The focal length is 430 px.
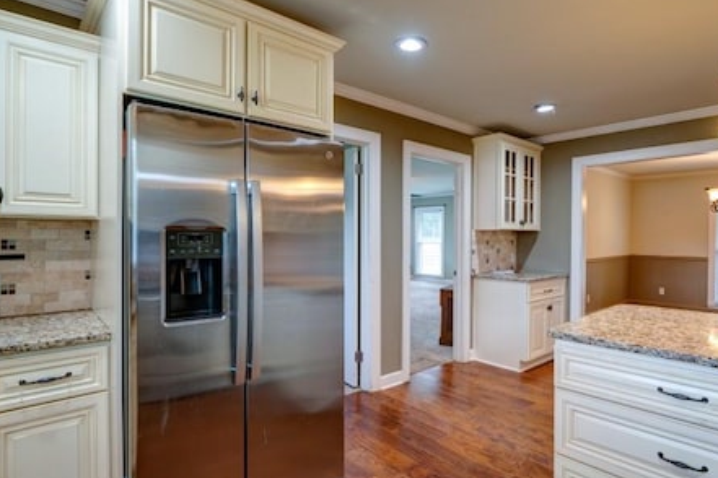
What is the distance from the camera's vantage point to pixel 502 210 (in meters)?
4.11

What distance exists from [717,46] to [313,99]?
7.48ft

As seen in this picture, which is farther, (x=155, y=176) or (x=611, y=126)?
(x=611, y=126)

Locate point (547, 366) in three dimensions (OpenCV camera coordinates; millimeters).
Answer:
(1900, 1274, 4152)

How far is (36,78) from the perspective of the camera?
1843 millimetres

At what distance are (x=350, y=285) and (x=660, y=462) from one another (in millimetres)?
2388

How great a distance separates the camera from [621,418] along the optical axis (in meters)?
1.57

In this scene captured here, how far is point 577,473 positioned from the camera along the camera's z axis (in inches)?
66.7

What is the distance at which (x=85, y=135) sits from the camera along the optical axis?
1927 mm

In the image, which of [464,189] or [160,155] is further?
[464,189]

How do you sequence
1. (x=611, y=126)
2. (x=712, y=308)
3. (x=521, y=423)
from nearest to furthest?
(x=521, y=423), (x=611, y=126), (x=712, y=308)

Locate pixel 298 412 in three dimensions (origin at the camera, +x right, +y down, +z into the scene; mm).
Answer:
(-264, 796, 2029)

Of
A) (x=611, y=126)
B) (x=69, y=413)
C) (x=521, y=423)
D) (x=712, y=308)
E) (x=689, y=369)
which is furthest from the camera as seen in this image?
(x=712, y=308)

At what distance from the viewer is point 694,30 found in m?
2.10

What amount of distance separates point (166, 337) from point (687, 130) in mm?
4215

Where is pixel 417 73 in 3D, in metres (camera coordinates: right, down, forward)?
(0.41, -1.11, 2.88)

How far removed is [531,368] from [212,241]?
3441 millimetres

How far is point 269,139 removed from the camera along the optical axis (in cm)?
190

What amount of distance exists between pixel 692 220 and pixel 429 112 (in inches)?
213

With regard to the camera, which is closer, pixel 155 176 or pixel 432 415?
pixel 155 176

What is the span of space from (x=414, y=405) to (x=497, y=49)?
2.52m

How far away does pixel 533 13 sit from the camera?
204 cm

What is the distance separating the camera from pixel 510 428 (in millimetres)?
2833
